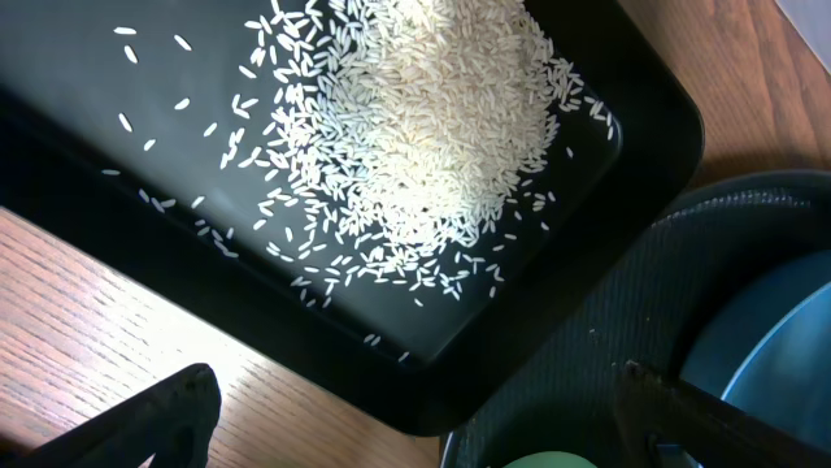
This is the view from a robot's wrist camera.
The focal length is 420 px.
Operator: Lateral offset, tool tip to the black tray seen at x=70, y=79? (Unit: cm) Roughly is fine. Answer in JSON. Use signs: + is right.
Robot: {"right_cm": -13}
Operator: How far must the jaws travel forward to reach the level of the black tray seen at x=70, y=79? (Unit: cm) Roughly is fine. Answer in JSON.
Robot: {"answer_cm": 10}
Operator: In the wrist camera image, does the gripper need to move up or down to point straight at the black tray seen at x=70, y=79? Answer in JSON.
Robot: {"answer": "up"}
